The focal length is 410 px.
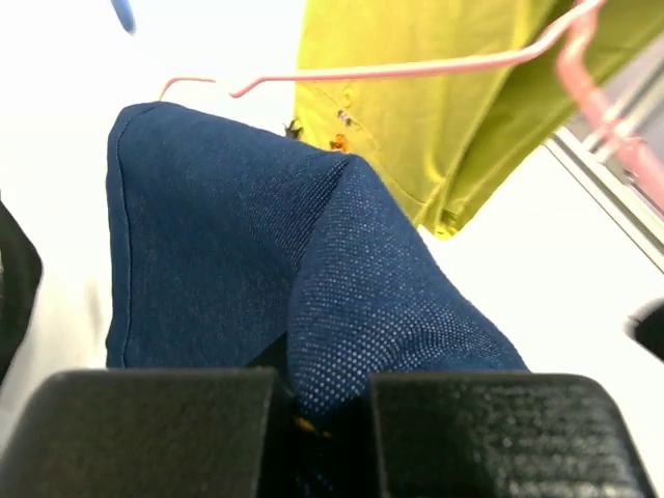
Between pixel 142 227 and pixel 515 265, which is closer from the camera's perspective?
pixel 142 227

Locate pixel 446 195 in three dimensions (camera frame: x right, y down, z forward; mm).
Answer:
(91, -46, 331)

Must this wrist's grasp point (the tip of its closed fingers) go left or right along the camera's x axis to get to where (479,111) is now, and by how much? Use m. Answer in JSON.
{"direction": "right", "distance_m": 0.088}

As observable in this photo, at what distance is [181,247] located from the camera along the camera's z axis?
0.528 feet

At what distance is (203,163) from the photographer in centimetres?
14.8

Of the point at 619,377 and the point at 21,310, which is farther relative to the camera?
the point at 619,377

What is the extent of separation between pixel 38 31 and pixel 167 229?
0.509m

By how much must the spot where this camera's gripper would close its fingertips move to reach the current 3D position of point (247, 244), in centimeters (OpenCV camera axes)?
(-2.7, -2.0, -1.7)

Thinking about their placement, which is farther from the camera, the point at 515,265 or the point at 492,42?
the point at 515,265

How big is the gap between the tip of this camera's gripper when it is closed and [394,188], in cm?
18.8

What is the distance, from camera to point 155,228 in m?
0.170

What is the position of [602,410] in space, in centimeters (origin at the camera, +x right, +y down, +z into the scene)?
(2.2, 1.3, 3.3)

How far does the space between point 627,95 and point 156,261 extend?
541 millimetres

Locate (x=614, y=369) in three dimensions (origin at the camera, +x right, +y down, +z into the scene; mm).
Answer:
(263, 111, 378)

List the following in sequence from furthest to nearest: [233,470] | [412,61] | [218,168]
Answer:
[412,61] → [218,168] → [233,470]

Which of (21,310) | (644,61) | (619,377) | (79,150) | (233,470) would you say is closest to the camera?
(233,470)

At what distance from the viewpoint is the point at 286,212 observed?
0.120 metres

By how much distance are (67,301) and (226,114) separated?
0.292 meters

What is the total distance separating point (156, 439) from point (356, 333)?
47mm

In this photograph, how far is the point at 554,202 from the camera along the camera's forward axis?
511 millimetres

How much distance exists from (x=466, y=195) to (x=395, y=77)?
10.7 cm

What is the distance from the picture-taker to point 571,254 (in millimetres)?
461

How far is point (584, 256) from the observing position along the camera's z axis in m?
0.462

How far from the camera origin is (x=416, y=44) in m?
0.262

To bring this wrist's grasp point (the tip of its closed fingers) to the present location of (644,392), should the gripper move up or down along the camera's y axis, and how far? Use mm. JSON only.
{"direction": "down", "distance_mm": 111}

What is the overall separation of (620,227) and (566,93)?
358 millimetres

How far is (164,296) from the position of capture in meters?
0.173
